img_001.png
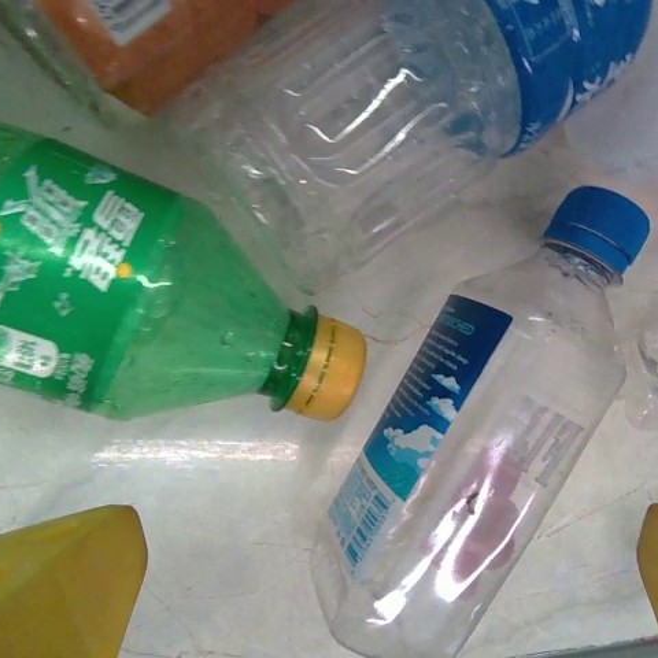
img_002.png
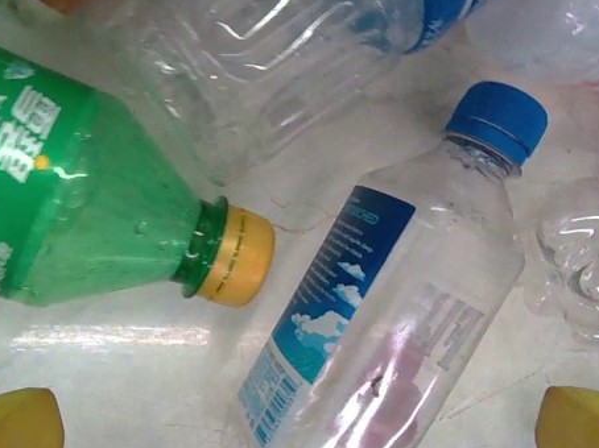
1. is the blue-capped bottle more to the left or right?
right
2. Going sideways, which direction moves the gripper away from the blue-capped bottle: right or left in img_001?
left
